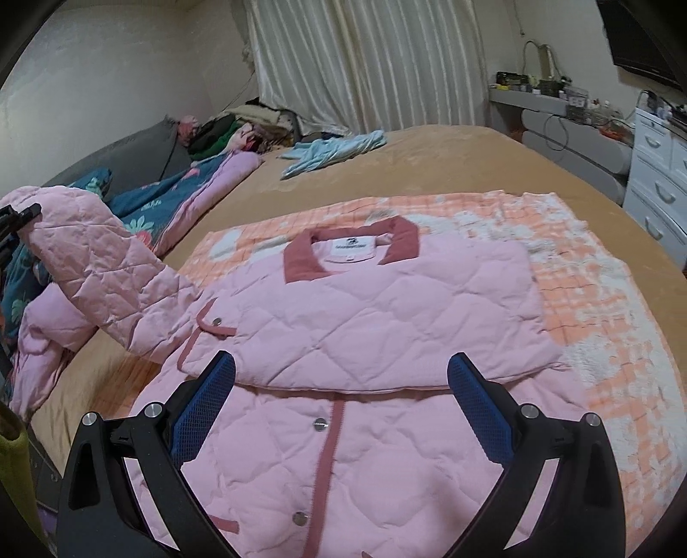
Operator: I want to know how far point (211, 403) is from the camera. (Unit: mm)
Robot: 83
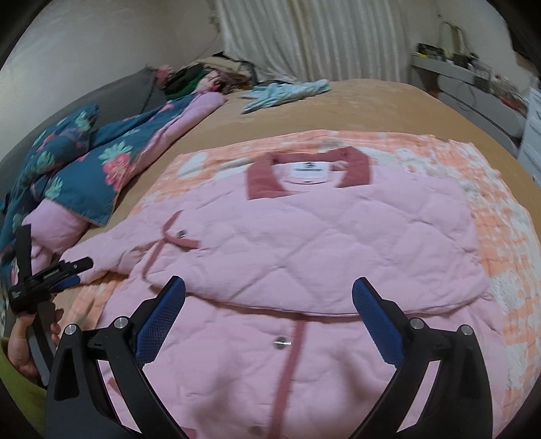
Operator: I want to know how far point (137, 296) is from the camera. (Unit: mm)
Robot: 250
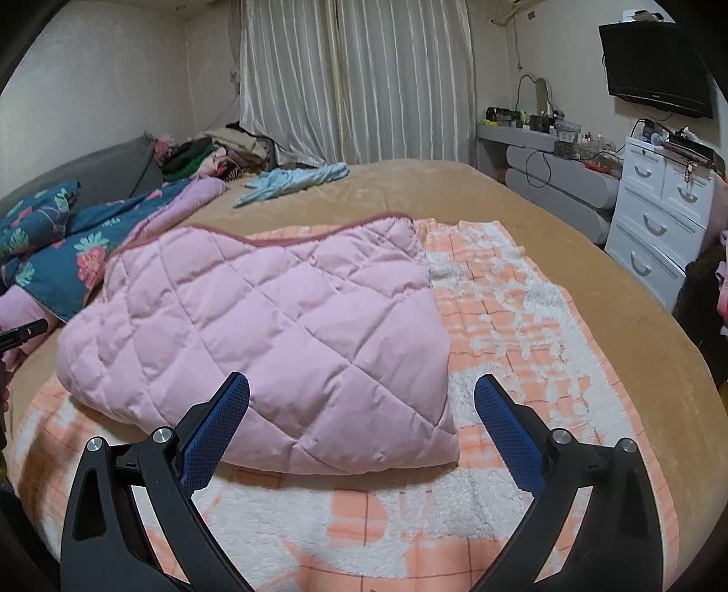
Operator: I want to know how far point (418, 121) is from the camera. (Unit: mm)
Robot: 2233
